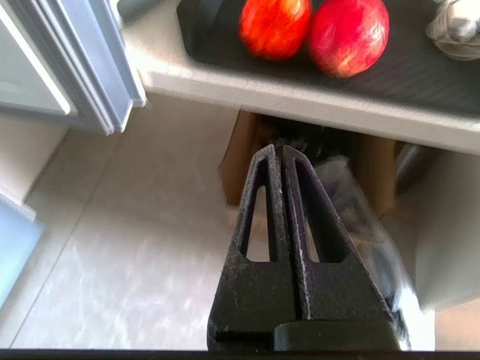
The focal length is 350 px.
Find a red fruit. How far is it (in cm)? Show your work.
Pixel: (349, 28)
Edge pixels: (312, 25), (387, 39)
Size in the image = √((387 - 312)² + (39 - 25)²) = 76 px
True size ≈ 8.7 cm
Depth = focal length × true size / size in the image = 350 × 8.7 / 76 = 40.1 cm
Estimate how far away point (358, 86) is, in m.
0.397
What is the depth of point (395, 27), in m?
0.457
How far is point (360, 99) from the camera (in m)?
0.390
